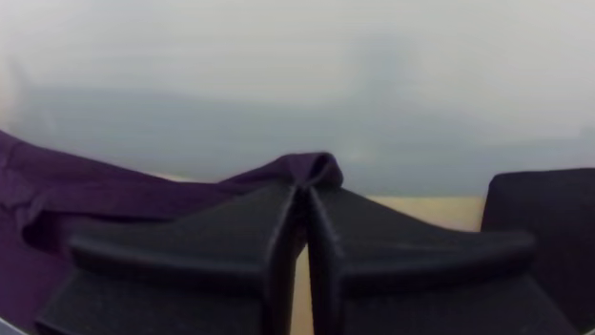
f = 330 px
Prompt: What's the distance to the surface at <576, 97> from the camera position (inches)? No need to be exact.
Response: around 13 inches

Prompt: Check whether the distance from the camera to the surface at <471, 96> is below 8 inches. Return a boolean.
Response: false

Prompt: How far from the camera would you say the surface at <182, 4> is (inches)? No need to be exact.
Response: around 13 inches

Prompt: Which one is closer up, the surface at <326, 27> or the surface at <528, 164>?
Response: the surface at <326, 27>

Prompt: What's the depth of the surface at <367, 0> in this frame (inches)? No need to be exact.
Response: around 12 inches

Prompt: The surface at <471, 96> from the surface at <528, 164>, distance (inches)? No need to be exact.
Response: around 7 inches

